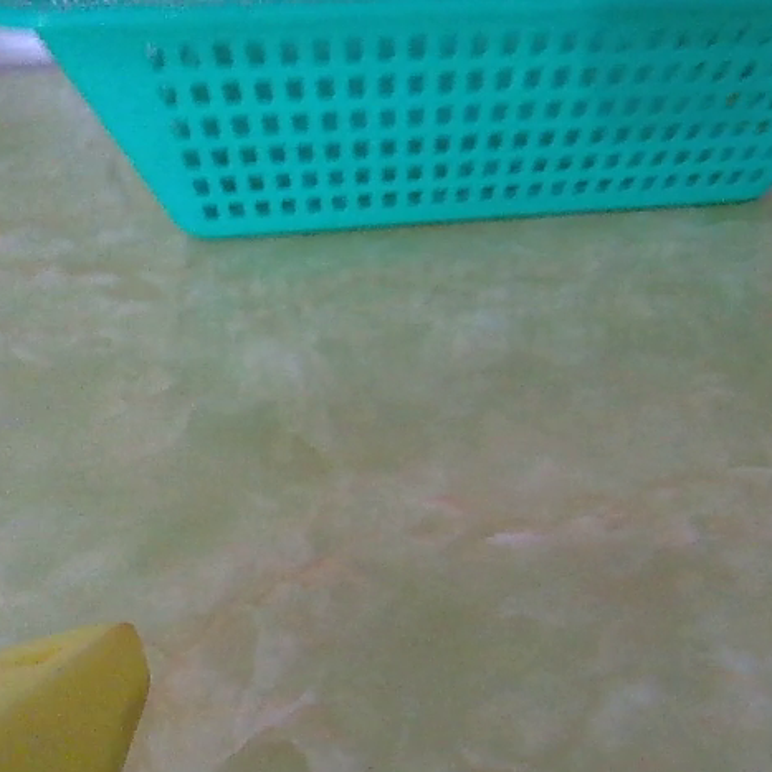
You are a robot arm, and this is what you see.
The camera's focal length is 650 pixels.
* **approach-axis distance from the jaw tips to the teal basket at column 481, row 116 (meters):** 0.19
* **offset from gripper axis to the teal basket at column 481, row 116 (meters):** right 0.01 and up 0.07
